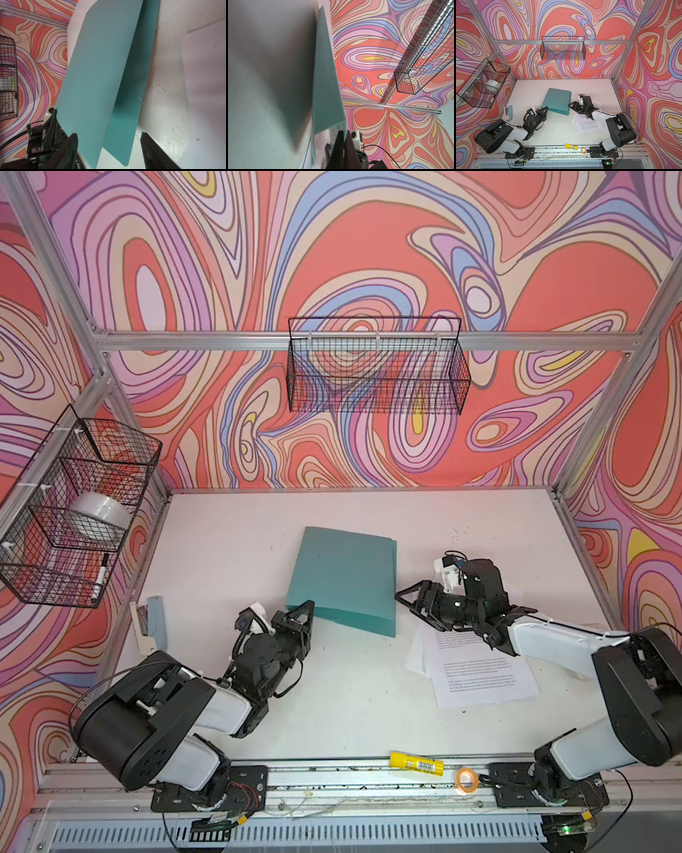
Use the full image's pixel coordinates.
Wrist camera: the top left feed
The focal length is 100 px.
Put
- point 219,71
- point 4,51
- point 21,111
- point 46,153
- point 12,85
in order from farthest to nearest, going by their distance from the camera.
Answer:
point 21,111 → point 4,51 → point 12,85 → point 46,153 → point 219,71

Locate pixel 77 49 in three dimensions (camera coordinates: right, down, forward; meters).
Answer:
(-0.095, -0.089, 0.247)

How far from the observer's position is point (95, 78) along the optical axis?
0.15 m

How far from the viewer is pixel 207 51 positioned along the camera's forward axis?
10.2 centimetres

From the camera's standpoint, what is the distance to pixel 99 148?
11.3cm

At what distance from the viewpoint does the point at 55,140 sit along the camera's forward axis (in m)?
0.23

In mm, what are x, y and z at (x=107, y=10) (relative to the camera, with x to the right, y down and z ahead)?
(-12, -141, 194)

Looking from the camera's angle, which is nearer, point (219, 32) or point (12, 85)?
point (219, 32)

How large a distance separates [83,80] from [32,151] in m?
0.21

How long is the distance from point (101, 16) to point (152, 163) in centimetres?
23.9

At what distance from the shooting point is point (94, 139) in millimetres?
121

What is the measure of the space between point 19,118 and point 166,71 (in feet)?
2.57

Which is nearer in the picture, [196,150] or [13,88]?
[196,150]

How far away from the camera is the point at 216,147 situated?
0.324 feet

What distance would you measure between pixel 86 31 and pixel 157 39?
179 mm

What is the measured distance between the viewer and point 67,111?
7.49 inches

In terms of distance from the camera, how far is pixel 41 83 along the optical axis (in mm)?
606
